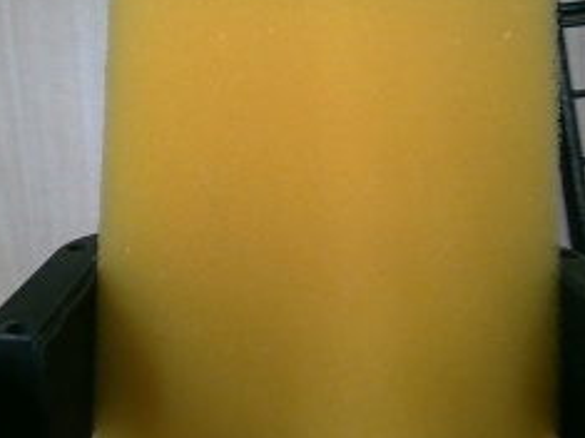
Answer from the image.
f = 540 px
Work out how far the sponge at (329, 197) is from the camera's viewpoint. Give it in m. Round it.
0.07

Depth estimate for the spot at pixel (394, 28), please. Give it in m. Round it.
0.07

Estimate how far from the lens the spot at pixel (41, 299) is. Give it in m. Round it.
0.06

